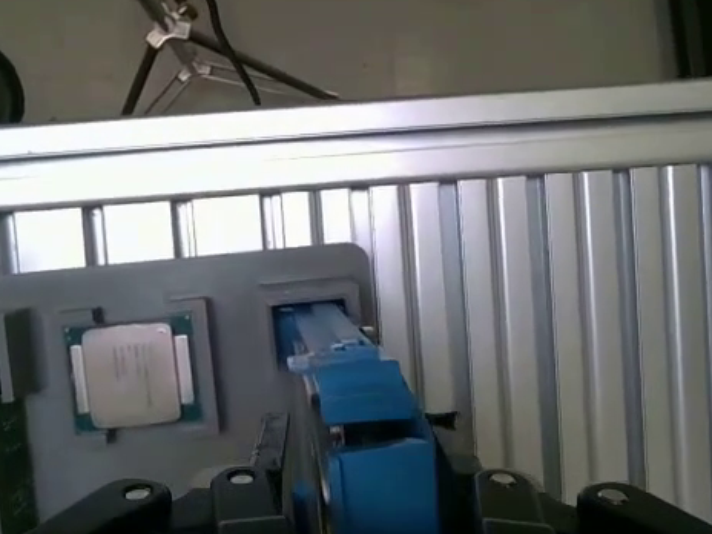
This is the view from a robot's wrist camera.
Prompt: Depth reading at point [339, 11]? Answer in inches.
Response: 42.4

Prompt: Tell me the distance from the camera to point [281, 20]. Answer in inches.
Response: 41.9

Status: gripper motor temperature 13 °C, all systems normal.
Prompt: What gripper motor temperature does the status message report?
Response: The reported gripper motor temperature is 13 °C.

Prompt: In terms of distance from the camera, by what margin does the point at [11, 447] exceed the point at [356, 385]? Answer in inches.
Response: 4.5

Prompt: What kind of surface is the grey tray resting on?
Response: A ridged, silvery metal surface

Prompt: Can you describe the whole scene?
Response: A grey tray holding a square computer chip sits on a ridged, silvery metal surface. A blue tool held between black gripper parts reaches into another recess in the tray. Beyond the metal edge, the legs of a stand are visible on a grey floor.

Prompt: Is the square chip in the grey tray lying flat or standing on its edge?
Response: The chip is lying flat in its recess.

